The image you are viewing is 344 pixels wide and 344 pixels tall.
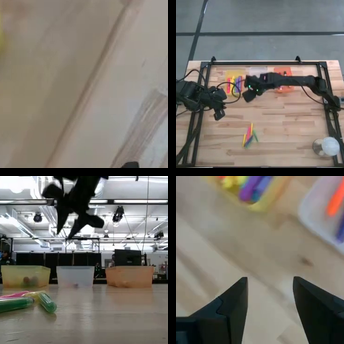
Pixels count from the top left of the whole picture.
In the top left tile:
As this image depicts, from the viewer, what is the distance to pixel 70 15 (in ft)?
1.12

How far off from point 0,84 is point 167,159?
0.17 m

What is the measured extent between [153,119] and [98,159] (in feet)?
0.22

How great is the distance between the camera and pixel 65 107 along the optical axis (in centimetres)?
32.5

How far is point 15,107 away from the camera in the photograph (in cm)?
32.7

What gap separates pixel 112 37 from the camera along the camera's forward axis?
0.34 metres

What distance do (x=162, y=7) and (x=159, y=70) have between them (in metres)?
0.07

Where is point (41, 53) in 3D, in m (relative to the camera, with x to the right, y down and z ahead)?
(-0.039, -0.029, 0.336)

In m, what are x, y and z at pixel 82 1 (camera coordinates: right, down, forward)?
(0.000, -0.081, 0.345)

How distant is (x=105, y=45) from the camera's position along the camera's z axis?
1.102ft

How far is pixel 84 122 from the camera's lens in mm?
322

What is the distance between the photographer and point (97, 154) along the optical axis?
1.035ft

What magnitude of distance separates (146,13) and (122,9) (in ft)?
0.08

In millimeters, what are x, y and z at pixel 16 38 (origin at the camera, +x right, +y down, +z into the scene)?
(-62, -43, 340)

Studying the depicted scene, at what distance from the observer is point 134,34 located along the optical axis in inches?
13.27

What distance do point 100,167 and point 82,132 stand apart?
0.04 m

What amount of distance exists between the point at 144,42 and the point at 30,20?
0.11 metres

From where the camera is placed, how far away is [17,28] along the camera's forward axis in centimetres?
34.2
